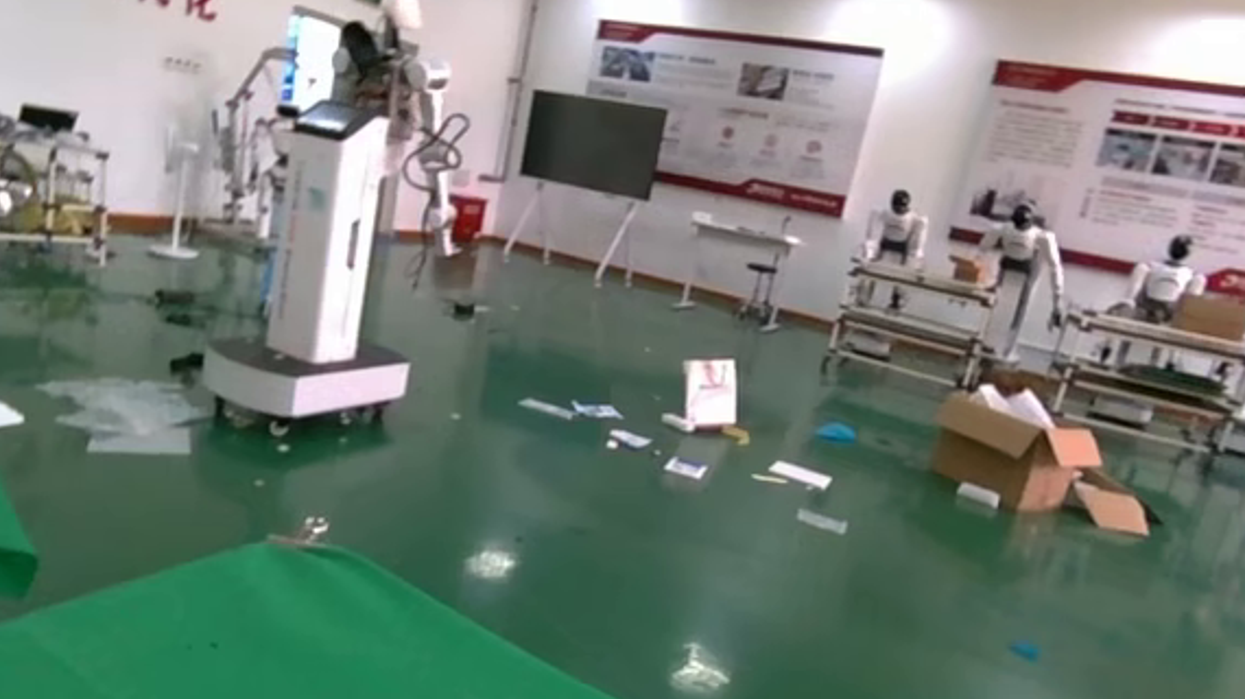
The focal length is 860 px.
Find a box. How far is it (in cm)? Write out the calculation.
Position in the image: (999, 451)
Opposite edges: (1002, 498), (1025, 421)
Span in pixels = sqrt((1025 - 1002)^2 + (498 - 421)^2) = 80 px
Physical span ≈ 37.6 cm
Distance from the camera = focal length * physical span / span in pixels = 860 * 37.6 / 80 = 404.2 cm
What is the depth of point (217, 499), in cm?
253.3
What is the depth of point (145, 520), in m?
2.317
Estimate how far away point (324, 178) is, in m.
2.976
